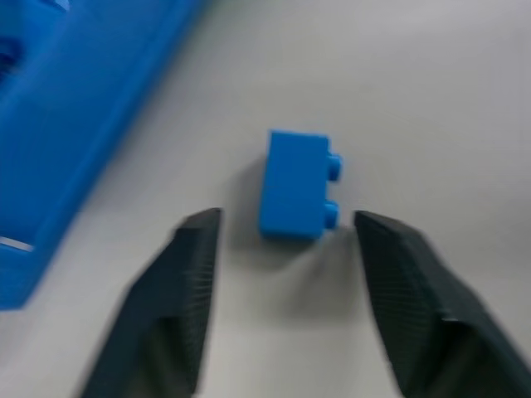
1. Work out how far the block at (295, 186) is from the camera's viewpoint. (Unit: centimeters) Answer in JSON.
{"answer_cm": 9.8}
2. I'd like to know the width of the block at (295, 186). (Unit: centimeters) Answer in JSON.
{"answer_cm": 1.9}
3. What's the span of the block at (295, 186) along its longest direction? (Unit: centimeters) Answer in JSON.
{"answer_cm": 3.3}
